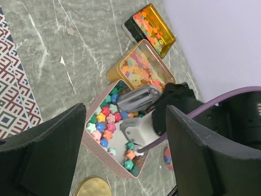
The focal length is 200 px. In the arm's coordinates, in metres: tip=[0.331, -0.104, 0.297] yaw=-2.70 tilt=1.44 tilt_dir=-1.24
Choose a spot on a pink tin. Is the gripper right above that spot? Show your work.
Pink tin: pixel (105, 155)
Spot straight below the gripper: (19, 156)
Error right in the picture: about 0.158 m
Error up in the picture: about 0.019 m
Picture right, in the arm's axes = (cos(yaw), sin(yaw)) = (cos(-2.70), sin(-2.70)) = (-0.904, -0.427)
Picture up, in the arm's axes = (-sin(yaw), cos(yaw)) = (0.427, -0.904)
Move = error right * picture right + error up * picture up = 0.158 * (-0.904, -0.427) + 0.019 * (0.427, -0.904) = (-0.135, -0.085) m
Target = tip + move = (0.331, -0.104) + (-0.135, -0.085) = (0.196, -0.189) m
Length of the move = sqrt((-0.135)^2 + (-0.085)^2) = 0.160 m
Lined up (within 0.02 m)? 0.160 >= 0.02, so no
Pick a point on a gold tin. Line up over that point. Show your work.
Gold tin: pixel (115, 65)
Spot straight below the gripper: (19, 156)
Error right in the picture: about 0.165 m
Error up in the picture: about 0.254 m
Picture right, in the arm's axes = (cos(yaw), sin(yaw)) = (cos(-2.70), sin(-2.70)) = (-0.904, -0.427)
Picture up, in the arm's axes = (-sin(yaw), cos(yaw)) = (0.427, -0.904)
Move = error right * picture right + error up * picture up = 0.165 * (-0.904, -0.427) + 0.254 * (0.427, -0.904) = (-0.041, -0.300) m
Target = tip + move = (0.331, -0.104) + (-0.041, -0.300) = (0.290, -0.404) m
Length of the move = sqrt((-0.041)^2 + (-0.300)^2) = 0.303 m
Lined up to begin with (within 0.02 m)? 0.303 >= 0.02, so no
